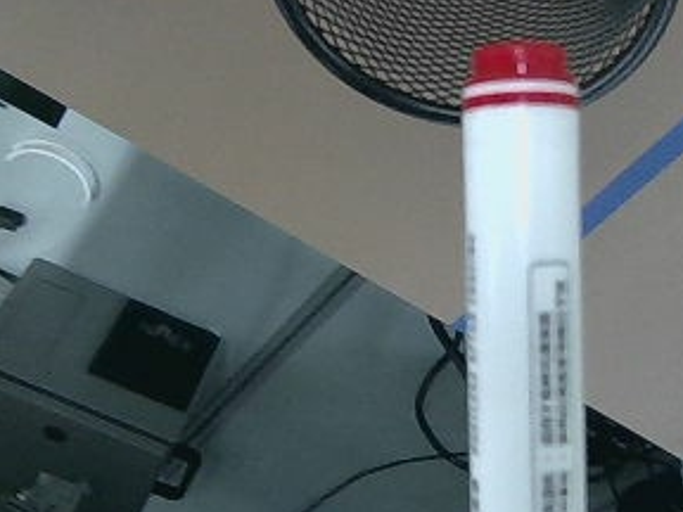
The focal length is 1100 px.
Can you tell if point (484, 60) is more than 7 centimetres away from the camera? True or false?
True
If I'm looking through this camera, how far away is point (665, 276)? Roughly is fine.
Approximately 42 centimetres
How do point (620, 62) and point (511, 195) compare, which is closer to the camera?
Point (511, 195)
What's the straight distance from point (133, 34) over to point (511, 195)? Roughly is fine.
Approximately 28 centimetres
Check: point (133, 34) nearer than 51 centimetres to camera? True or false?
True
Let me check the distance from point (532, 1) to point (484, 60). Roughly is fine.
Approximately 13 centimetres
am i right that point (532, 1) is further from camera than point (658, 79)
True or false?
False
